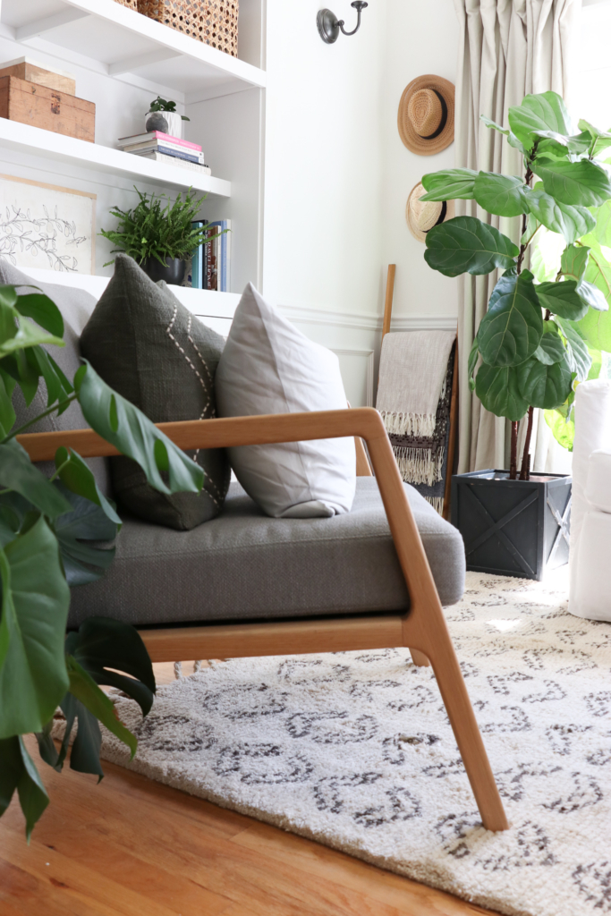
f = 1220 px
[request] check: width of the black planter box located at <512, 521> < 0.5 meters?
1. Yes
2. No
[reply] 1
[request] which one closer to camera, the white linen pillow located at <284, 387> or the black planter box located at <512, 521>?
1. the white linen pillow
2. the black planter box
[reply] 1
